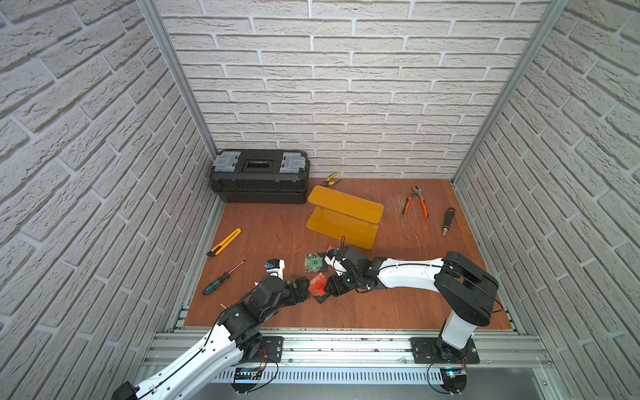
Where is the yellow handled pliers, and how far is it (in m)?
(327, 182), 1.211 m
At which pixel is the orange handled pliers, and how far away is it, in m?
(417, 191), 1.167 m
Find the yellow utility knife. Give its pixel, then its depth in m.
(215, 250), 0.961 m
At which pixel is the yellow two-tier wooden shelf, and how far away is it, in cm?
(338, 215), 94.2 cm
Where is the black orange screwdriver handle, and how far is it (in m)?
(450, 214), 1.078 m
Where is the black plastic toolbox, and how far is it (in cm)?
(246, 175), 100.7 cm
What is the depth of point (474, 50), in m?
0.814
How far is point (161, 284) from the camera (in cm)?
80.0
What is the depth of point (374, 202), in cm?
95.0
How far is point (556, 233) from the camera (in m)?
0.713
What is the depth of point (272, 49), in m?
0.808
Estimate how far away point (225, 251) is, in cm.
97.1
